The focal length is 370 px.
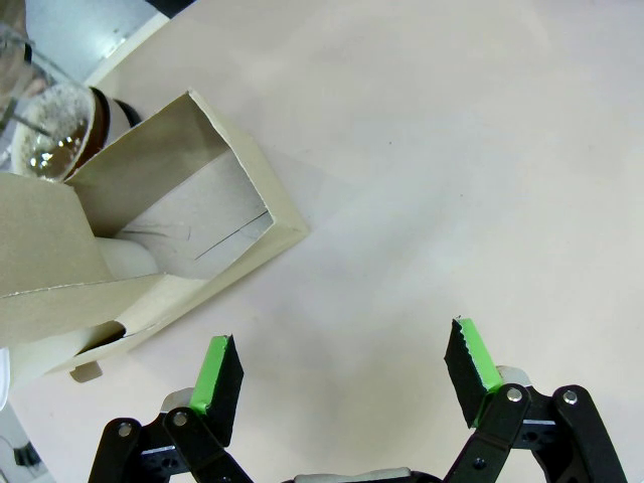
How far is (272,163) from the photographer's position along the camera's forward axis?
24.7 cm

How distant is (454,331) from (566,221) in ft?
0.511

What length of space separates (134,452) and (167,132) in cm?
16.9

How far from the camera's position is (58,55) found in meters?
1.387

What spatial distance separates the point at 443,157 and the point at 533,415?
18.3 centimetres

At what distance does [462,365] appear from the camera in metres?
0.117

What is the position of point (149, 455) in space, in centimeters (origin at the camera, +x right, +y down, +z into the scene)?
(-4.8, 5.8, 8.2)

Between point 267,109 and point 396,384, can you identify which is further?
point 267,109

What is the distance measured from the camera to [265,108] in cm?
25.0

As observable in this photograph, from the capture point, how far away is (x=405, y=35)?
238 mm

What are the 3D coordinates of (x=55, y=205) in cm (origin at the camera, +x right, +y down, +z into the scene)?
(-13.0, -2.0, 14.4)

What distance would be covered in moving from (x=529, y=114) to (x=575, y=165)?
0.050 m

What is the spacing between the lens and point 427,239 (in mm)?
229

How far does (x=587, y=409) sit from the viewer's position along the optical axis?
7.6 cm

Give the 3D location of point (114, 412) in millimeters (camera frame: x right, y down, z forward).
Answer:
(-179, 142, 257)

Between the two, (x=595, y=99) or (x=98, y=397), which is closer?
(x=595, y=99)

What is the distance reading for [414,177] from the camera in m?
0.232

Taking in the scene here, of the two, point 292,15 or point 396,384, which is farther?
point 292,15

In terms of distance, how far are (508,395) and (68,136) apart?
0.262 metres

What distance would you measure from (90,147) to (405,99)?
21.5 cm

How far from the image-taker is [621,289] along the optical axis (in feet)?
0.672
